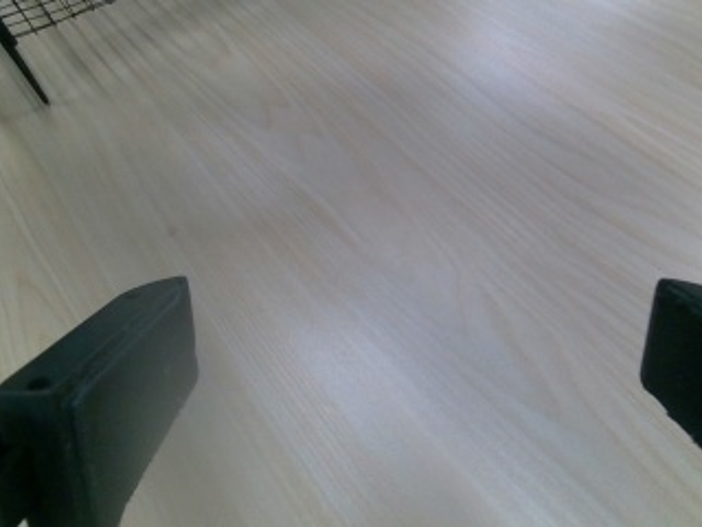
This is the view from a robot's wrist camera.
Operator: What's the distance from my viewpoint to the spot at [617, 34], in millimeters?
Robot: 344 millimeters
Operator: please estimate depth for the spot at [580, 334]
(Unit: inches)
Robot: 8.9 inches
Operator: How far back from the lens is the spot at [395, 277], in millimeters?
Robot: 250 millimeters
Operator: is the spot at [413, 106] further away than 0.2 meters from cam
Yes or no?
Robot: Yes
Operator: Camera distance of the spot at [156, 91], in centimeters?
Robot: 34.1 centimeters
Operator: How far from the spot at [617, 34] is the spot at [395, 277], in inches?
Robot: 10.5 inches
